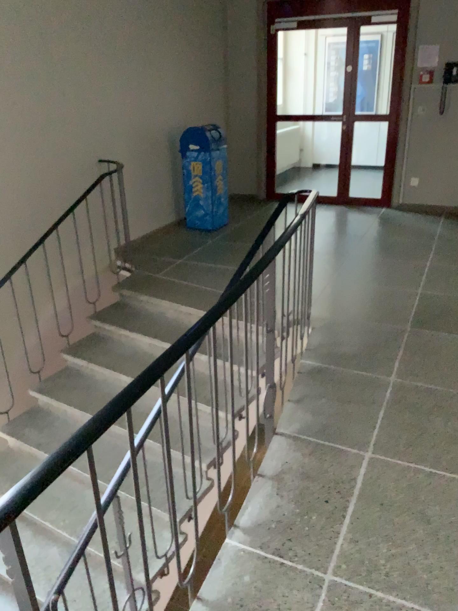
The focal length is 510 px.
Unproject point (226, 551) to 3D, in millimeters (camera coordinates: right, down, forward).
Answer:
(-5, 906, 1832)

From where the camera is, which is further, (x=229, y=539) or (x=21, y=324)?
(x=21, y=324)

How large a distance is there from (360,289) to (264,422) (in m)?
2.02

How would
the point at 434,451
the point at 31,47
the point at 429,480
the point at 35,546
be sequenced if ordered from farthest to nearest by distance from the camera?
the point at 31,47 > the point at 35,546 > the point at 434,451 > the point at 429,480

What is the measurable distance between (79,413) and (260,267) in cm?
221

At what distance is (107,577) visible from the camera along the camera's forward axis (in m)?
1.36

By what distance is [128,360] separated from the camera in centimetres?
394

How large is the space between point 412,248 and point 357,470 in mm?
3234

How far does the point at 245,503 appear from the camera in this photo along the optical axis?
2.05 m

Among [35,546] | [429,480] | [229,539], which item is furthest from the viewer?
[35,546]

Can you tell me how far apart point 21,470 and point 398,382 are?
2.56 m

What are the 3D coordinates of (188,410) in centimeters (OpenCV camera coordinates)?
(-17, 47, 216)

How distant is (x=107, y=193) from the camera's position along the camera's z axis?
483cm

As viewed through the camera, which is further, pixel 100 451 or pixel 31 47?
pixel 31 47

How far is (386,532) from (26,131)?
3521 millimetres

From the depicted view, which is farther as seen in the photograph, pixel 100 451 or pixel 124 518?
pixel 100 451

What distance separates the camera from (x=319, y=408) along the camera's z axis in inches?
103

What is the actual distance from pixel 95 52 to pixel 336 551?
13.9 ft

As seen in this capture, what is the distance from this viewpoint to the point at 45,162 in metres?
4.01

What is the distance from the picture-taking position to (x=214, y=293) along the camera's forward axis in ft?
13.3

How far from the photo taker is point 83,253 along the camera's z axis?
14.7 ft

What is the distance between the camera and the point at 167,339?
3896mm

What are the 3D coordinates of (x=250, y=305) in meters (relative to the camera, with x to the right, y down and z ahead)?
(0.12, 0.04, 2.72)
